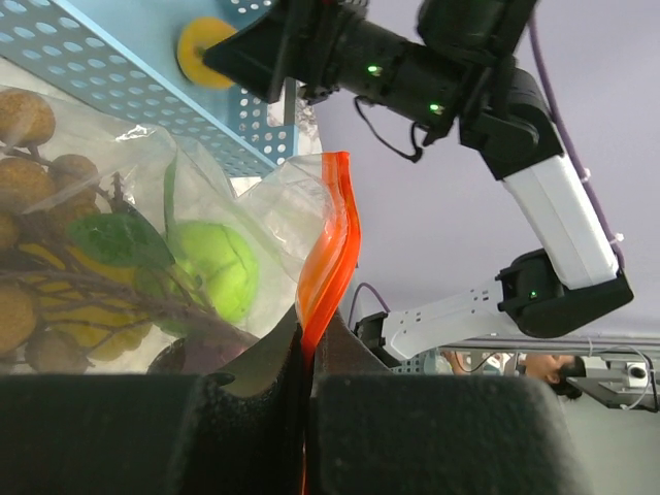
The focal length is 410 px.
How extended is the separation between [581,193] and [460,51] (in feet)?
0.59

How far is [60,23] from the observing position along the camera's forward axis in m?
0.20

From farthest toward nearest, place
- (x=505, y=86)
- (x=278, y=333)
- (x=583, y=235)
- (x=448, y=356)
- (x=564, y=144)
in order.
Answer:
1. (x=448, y=356)
2. (x=583, y=235)
3. (x=564, y=144)
4. (x=505, y=86)
5. (x=278, y=333)

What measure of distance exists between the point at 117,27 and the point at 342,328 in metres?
0.33

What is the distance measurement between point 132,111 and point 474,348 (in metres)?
0.94

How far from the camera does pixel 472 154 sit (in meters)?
0.76

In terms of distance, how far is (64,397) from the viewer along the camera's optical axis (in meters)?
0.03

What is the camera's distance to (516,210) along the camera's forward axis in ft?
2.64

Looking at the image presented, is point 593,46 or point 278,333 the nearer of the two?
point 278,333

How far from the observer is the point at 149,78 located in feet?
0.77

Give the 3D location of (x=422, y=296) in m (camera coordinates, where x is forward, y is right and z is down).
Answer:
(0.973, 0.213, 0.104)

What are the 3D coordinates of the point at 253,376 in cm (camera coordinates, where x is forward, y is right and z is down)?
(7.5, -1.5, 2.3)

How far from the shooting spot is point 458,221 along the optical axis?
33.07 inches

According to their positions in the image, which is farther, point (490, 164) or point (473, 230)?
point (473, 230)

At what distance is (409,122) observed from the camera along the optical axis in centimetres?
74.5

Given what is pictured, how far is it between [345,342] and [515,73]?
31.4 centimetres

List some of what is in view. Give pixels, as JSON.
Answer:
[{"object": "lime-green fruit", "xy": [215, 270]}, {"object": "green leaf", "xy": [108, 239]}, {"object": "zipper strip", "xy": [328, 258]}]

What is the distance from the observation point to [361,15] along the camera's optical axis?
12.81 inches
